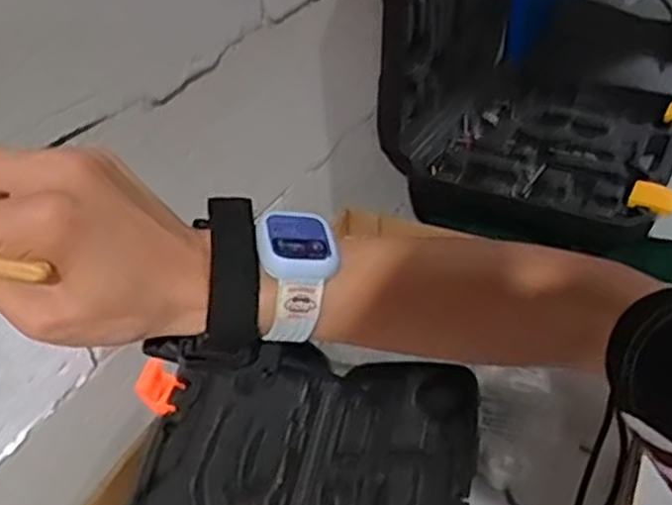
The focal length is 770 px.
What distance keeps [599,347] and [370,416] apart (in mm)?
374

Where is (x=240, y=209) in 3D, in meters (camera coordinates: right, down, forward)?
(-0.046, -0.021, 0.379)

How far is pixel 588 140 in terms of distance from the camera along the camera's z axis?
3.839ft

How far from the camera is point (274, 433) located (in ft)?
2.34

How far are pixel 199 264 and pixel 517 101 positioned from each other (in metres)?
1.04

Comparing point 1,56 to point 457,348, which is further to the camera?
point 1,56

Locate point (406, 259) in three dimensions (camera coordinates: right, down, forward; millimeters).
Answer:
(33, 4, 360)

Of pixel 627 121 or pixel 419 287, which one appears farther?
pixel 627 121

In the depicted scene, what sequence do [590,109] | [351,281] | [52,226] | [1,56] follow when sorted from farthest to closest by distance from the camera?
[590,109]
[1,56]
[351,281]
[52,226]

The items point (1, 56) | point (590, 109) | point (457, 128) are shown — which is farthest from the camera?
point (590, 109)

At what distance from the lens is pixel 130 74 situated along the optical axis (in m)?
0.61

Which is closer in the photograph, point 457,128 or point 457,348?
point 457,348

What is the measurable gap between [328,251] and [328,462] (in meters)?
0.40

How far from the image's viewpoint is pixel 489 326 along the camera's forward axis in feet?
1.27

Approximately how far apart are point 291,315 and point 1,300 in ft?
0.40

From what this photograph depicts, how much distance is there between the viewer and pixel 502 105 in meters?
1.28

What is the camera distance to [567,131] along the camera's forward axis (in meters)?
1.18

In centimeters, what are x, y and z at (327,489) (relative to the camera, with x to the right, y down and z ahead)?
(-0.7, 21.5, 69.8)

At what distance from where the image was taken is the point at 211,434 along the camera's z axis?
2.136 feet

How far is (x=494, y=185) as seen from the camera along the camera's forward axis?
1019 millimetres

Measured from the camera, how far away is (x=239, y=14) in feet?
2.31

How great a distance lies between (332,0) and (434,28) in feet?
0.69
